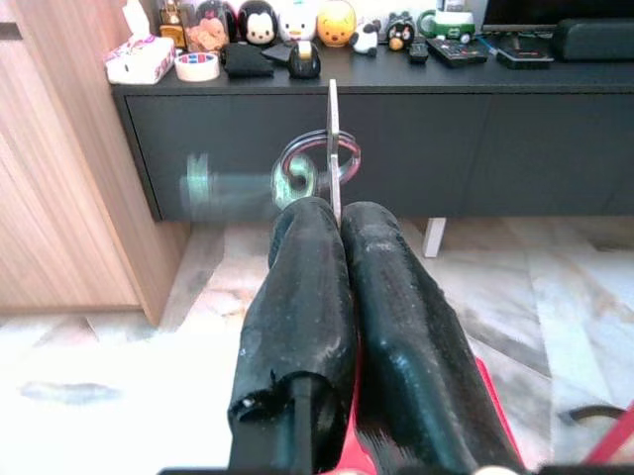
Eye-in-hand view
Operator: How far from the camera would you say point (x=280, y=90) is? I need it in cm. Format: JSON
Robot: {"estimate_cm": 83.0}
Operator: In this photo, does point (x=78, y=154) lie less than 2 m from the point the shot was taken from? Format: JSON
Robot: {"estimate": true}
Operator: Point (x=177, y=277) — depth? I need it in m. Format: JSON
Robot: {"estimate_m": 1.174}
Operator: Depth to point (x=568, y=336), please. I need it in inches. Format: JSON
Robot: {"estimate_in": 38.9}
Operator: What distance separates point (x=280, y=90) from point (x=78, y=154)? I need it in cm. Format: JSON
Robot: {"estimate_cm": 40.6}
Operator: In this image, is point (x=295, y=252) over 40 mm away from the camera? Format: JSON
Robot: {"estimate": true}
